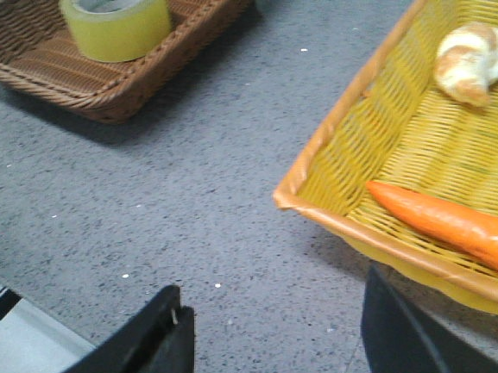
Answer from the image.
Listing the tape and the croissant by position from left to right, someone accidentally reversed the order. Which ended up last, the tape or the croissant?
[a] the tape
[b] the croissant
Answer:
[a] the tape
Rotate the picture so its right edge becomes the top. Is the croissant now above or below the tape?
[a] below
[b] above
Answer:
[b] above
